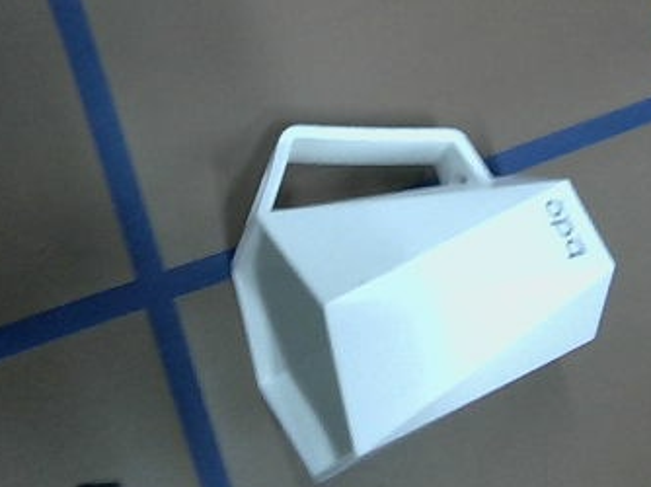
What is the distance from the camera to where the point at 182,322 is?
0.310 meters

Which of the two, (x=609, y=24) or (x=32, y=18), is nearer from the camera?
(x=32, y=18)

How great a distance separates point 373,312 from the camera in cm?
25.1

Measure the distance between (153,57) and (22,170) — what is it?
57mm

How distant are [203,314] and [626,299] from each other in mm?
176

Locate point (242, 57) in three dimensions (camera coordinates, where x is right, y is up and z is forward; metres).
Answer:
(-0.029, 0.065, 0.312)

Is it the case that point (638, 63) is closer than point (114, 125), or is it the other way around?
point (114, 125)

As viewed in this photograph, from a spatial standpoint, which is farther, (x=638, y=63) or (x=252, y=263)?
(x=638, y=63)

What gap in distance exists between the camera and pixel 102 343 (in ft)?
0.988

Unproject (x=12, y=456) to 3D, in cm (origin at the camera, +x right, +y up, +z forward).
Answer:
(-9.9, -6.7, 29.4)

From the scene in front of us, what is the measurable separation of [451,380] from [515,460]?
0.359 feet

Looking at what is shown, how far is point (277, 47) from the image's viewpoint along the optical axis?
31.6 cm

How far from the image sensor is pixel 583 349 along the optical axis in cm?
36.6

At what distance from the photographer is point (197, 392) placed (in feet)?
1.027

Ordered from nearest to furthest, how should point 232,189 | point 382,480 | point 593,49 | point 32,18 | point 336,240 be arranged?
point 336,240
point 32,18
point 232,189
point 382,480
point 593,49

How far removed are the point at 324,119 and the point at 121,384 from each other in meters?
0.115

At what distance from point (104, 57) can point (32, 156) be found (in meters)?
0.040

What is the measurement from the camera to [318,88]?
1.058 ft

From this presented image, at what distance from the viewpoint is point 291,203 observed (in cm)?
32.1

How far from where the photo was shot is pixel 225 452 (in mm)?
318

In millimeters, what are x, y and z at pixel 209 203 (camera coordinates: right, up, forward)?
(-40, 14, 311)

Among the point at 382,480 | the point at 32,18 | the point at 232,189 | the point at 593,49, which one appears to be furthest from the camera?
the point at 593,49

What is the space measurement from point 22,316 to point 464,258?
5.56 inches
